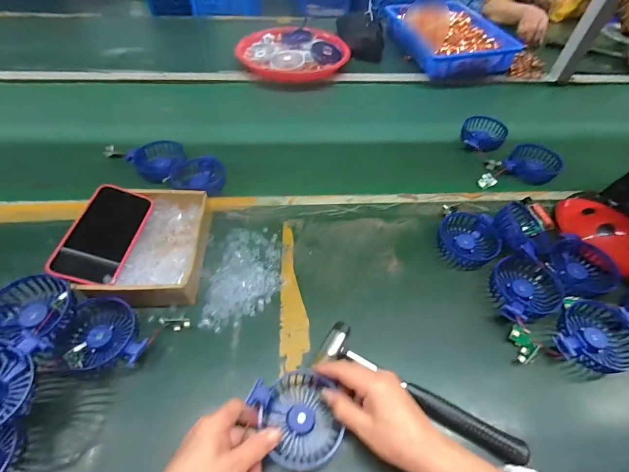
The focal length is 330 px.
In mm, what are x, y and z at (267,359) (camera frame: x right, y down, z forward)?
(-61, 159, 430)

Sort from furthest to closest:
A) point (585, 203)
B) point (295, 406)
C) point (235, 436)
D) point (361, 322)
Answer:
point (585, 203) > point (361, 322) > point (295, 406) > point (235, 436)

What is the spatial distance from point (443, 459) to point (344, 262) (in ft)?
0.896

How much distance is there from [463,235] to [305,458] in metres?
0.387

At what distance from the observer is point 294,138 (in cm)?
92.7

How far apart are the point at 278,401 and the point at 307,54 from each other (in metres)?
0.796

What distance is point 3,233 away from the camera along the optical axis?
501 mm

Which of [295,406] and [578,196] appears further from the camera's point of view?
[578,196]

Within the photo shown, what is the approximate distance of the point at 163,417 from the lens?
15.59 inches

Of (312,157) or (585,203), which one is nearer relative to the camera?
(585,203)

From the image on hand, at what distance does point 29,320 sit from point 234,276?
23.6 cm

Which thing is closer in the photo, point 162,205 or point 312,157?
point 162,205

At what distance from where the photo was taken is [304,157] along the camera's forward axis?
95.7 centimetres

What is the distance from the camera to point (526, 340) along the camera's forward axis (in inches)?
17.06

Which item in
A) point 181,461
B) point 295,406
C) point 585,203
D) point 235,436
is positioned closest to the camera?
point 181,461

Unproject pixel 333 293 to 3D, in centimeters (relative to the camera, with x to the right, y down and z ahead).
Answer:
(2.8, 8.3, 48.7)

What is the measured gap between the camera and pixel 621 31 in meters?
1.007

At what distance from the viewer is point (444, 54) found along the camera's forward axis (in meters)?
0.806

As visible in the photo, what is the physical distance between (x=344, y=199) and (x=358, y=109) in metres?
0.428

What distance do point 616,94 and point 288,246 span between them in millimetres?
941

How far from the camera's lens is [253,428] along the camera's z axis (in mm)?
342

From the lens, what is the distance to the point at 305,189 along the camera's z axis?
3.268 ft

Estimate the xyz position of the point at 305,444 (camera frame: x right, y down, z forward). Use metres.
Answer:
(-0.010, 0.224, 0.360)
